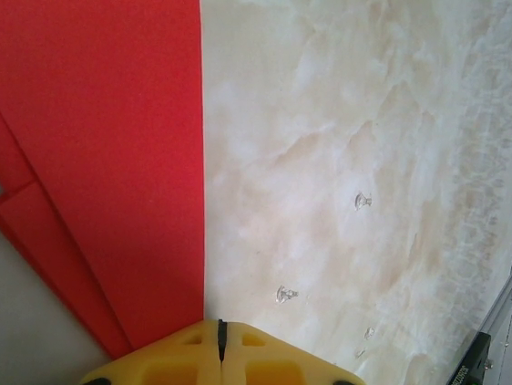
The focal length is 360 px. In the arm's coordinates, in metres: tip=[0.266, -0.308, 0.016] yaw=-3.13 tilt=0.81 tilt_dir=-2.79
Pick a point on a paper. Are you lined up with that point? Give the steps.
Paper: at (97, 126)
Where the gripper would land, going straight down: (212, 336)
Error right in the image ≈ -0.030 m
Error up in the image ≈ 0.054 m
Image right, in the arm's axes = (cos(yaw), sin(yaw)) = (cos(-3.13), sin(-3.13)) = (-1.000, -0.012)
Image up, in the arm's axes = (-sin(yaw), cos(yaw)) = (0.012, -1.000)
Move = error right × image right + error up × image up = -0.030 × (-1.000, -0.012) + 0.054 × (0.012, -1.000) = (0.031, -0.054) m
Goal = tip + move = (0.266, -0.308) + (0.031, -0.054) = (0.297, -0.362) m
Distance to move = √(0.031² + (-0.054)²) = 0.062 m
Lined up (within 0.02 m)? 0.062 ≥ 0.02, so no
